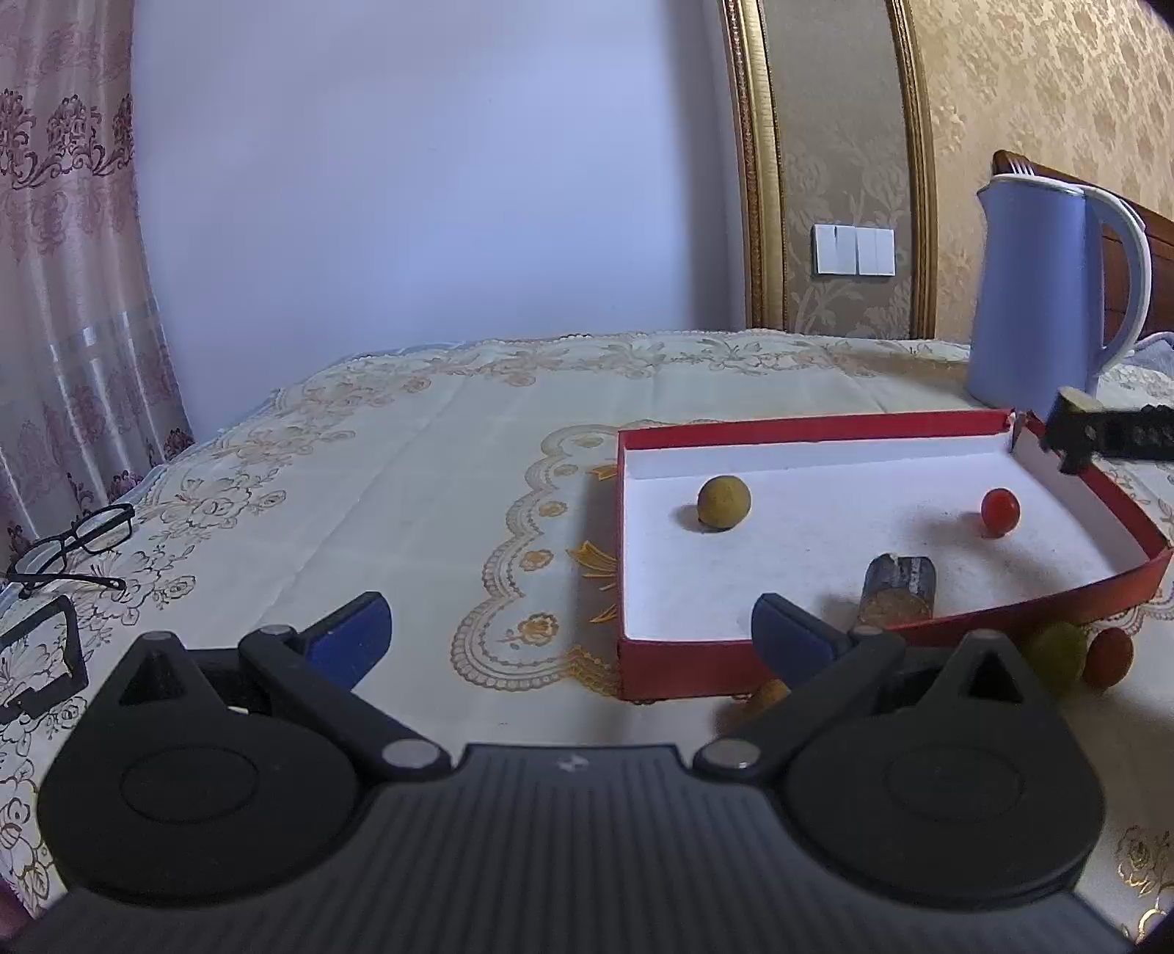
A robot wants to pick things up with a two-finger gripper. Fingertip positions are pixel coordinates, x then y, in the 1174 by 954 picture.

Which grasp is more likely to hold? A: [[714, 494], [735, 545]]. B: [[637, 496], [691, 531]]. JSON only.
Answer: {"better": "A", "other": "misses"}

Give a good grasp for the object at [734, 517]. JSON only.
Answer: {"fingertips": [[666, 513], [779, 518]]}

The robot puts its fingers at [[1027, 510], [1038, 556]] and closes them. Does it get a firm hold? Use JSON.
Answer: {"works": false, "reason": "misses"}

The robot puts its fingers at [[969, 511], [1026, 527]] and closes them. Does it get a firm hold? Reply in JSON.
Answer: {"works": true}

